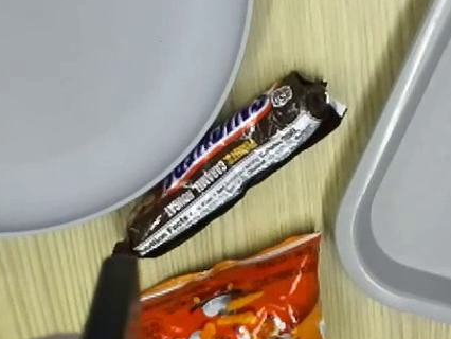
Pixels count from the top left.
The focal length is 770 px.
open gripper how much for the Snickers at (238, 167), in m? roughly 0.034 metres
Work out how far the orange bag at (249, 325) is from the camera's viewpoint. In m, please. roughly 0.402 metres
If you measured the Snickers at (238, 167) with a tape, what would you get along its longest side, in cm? roughly 12.5 centimetres
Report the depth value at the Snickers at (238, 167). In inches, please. roughly 14.9 inches
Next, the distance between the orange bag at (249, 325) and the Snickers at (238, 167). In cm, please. roughly 8.5 centimetres
